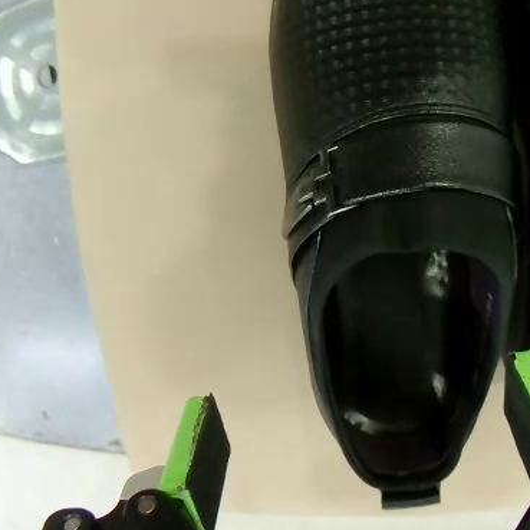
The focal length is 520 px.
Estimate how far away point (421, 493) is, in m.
0.176
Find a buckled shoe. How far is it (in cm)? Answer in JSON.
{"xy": [392, 175], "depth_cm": 14.5}
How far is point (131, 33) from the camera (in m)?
0.209
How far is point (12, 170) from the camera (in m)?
1.177
